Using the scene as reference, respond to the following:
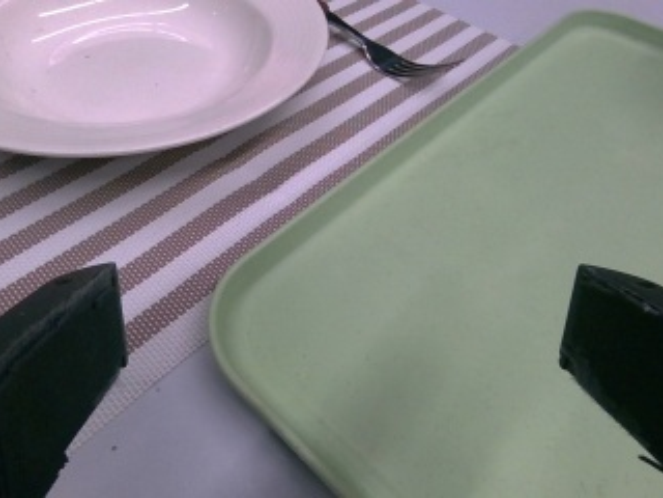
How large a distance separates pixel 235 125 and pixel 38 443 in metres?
0.145

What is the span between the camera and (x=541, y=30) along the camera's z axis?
1.131ft

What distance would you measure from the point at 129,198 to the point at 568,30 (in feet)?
1.068

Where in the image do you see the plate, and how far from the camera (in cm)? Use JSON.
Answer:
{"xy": [102, 67], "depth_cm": 24.3}

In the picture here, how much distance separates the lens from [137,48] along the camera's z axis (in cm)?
25.6

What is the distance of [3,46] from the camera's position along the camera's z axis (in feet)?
0.752

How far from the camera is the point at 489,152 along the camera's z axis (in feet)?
0.793

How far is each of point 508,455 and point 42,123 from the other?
21.6 cm

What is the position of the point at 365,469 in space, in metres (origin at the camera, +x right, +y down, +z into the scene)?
(0.010, 0.069, 0.140)

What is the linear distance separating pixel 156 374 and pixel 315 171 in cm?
12.0

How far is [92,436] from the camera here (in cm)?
13.7

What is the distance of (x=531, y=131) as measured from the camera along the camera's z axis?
0.842 ft

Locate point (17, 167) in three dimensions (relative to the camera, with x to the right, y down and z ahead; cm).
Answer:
(-14.8, -3.9, 20.1)

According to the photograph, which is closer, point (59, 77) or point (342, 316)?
point (342, 316)

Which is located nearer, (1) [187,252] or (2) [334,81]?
(1) [187,252]

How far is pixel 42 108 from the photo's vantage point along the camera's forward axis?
0.706ft

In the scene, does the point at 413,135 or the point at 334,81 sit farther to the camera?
the point at 334,81

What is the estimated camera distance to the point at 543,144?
0.826 ft

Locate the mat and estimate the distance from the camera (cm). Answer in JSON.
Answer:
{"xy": [71, 223], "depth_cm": 18.5}
